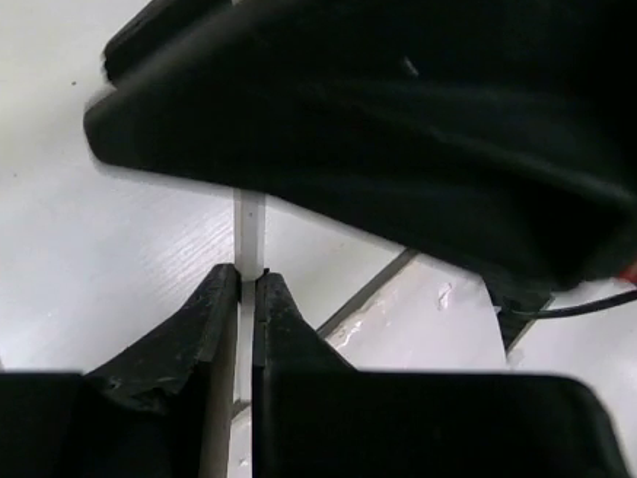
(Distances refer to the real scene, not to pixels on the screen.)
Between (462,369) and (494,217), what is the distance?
14.40 inches

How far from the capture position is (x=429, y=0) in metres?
0.067

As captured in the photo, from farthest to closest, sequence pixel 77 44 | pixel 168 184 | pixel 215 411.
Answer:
pixel 168 184 > pixel 77 44 > pixel 215 411

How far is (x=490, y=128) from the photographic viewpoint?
0.253 feet

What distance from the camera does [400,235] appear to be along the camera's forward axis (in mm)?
93

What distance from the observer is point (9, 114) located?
0.235m

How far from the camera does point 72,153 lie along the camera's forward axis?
25.3 centimetres

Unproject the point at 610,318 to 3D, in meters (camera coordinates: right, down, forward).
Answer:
(0.276, 0.075, 0.568)

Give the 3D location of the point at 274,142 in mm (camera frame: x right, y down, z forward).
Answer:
(-7, -15, 87)

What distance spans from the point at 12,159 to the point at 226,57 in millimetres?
204

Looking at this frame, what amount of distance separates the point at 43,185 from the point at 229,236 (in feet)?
0.328

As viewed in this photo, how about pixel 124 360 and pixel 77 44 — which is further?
pixel 77 44

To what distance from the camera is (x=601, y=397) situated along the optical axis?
56.8cm

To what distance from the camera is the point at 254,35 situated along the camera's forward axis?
0.071 meters

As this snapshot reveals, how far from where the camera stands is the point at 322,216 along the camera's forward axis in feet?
0.309

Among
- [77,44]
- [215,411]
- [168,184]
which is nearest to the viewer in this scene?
[215,411]

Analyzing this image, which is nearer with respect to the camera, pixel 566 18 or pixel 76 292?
pixel 566 18

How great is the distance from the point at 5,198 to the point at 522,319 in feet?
1.298

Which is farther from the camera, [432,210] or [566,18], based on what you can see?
[432,210]

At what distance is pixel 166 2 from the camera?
86 millimetres

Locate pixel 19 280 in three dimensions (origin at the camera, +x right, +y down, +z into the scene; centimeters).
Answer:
(-13.2, 1.9, 24.3)

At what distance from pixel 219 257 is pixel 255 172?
21.7 centimetres

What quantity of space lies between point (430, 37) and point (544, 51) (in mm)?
14
